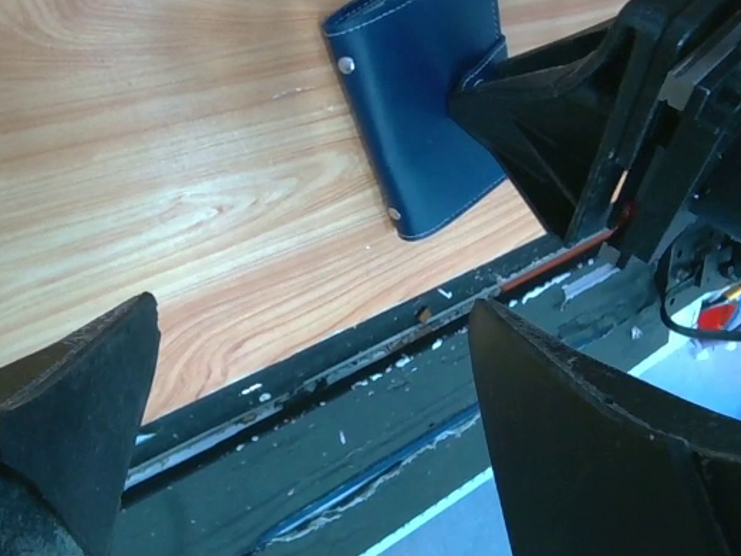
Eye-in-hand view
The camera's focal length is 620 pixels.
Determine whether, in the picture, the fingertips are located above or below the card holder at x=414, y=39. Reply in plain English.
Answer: The fingertips appear below the card holder at x=414, y=39 in the picture.
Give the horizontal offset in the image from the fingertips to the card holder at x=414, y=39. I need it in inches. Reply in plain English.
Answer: Measured left/right from the fingertips, the card holder at x=414, y=39 sits 1.6 inches right.
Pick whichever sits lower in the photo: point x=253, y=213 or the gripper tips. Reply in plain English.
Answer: In the photo, the gripper tips appear lower than point x=253, y=213.
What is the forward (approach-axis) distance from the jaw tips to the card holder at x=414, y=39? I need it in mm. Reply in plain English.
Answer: The gripper's remaining advance to be level with the card holder at x=414, y=39 is 136 millimetres.
